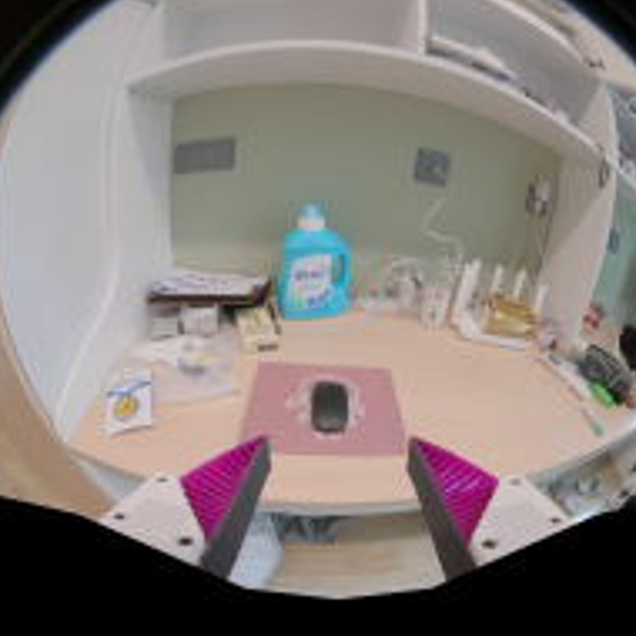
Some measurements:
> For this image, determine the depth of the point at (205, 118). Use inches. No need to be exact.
Its depth is about 23 inches.
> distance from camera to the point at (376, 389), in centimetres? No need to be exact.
Somewhere near 52 centimetres.
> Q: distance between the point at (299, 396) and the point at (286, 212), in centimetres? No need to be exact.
I'd say 48 centimetres.
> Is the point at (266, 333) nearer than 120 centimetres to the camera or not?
Yep.
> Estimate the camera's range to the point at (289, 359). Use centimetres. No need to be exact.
Maybe 59 centimetres.
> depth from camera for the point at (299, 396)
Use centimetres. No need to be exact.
About 50 centimetres.
